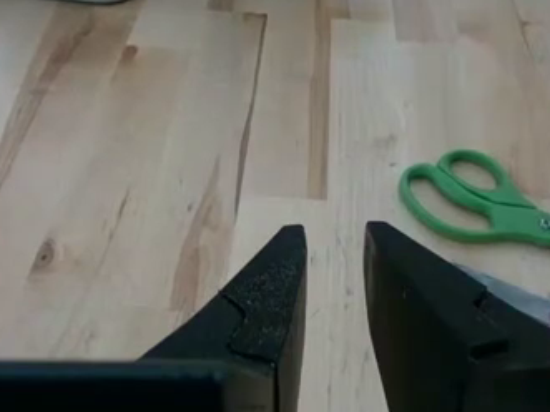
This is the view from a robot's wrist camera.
Query: To measure how far the scissors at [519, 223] is from the gripper, holding the tape's zero end at the gripper, which way would the tape run as seen from the camera, left or right?
Result: right
Query: To tow the scissors closer to the centre of the photo, which side of it should the rope be tied to, left or right?
Result: left
